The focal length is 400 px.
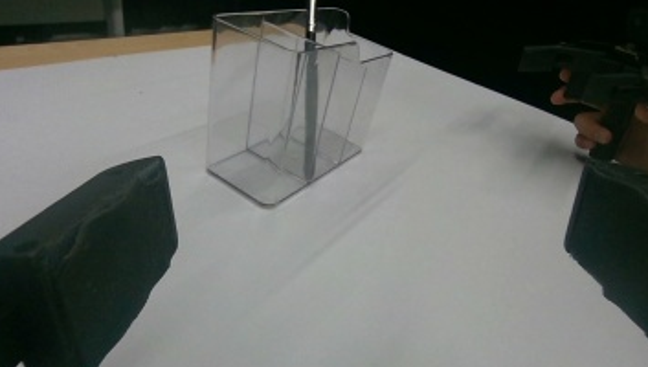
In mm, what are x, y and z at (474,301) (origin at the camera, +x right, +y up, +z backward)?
(88, -69, -226)

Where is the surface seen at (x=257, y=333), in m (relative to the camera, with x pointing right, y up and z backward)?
(-0.030, -0.068, -0.181)

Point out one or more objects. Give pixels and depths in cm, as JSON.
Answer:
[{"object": "holder", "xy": [289, 107], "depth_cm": 21.9}]

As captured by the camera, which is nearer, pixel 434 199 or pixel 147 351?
pixel 147 351

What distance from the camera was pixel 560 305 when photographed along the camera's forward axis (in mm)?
237

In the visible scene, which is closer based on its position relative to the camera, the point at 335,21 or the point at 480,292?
the point at 480,292

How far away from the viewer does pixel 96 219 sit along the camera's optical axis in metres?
0.064

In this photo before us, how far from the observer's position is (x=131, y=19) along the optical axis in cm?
237.2

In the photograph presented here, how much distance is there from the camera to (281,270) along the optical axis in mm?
216

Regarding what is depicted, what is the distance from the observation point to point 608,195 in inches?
2.90

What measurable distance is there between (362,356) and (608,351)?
14.7cm

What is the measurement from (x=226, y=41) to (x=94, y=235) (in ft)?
0.593

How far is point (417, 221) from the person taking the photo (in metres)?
0.280

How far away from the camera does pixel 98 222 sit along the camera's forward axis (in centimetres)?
6.4

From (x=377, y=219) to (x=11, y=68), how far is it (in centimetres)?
33.2

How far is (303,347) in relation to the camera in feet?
0.591

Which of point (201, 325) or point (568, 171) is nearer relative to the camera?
point (201, 325)

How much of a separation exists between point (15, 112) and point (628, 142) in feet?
1.740
